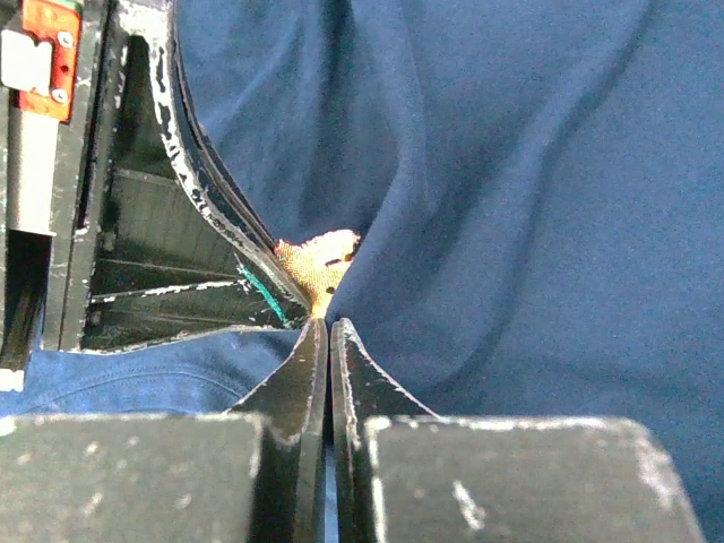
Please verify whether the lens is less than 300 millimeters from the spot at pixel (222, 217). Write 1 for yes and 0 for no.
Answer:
1
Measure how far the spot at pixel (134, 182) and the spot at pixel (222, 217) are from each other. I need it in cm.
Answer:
Close to 2.4 centimeters.
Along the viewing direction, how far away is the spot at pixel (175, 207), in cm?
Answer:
Somewhere near 13.5 centimeters.
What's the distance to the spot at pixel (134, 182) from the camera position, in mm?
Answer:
Depth: 125 millimeters.
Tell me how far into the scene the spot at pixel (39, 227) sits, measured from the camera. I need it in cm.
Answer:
10.3 centimeters or so.
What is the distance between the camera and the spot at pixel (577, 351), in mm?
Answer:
189 millimeters, roughly.
